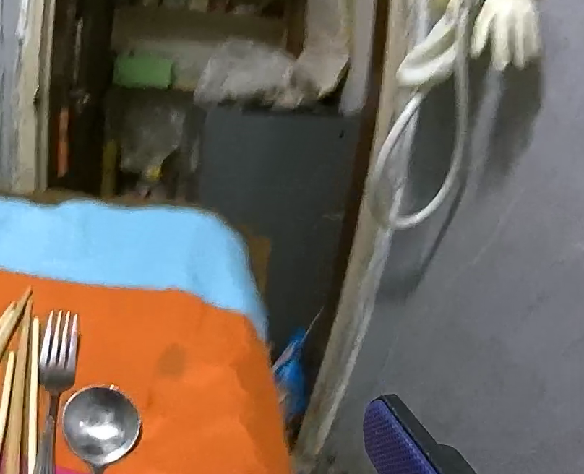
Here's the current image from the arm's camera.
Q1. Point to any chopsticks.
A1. (x=9, y=442)

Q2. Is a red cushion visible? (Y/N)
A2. N

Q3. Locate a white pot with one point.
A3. no white pot in view

